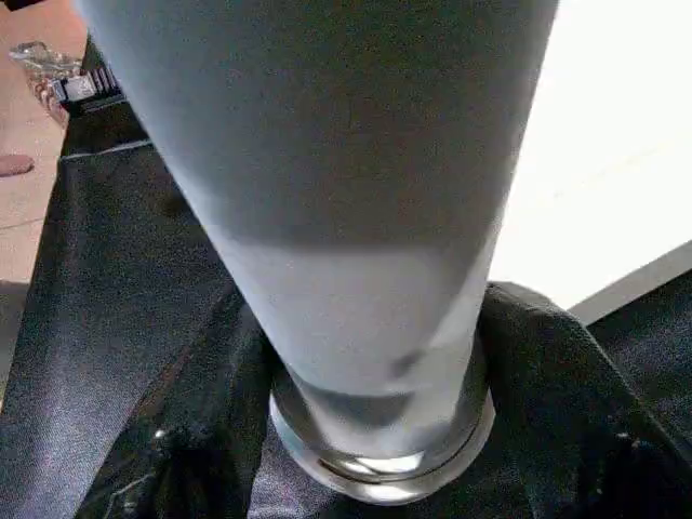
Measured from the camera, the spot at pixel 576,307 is 16 cm away.
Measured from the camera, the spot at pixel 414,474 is 10 cm away.
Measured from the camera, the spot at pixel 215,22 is 3 cm away.
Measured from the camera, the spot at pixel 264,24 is 3 cm away.
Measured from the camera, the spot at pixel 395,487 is 10 cm away.
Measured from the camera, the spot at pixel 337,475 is 11 cm away.
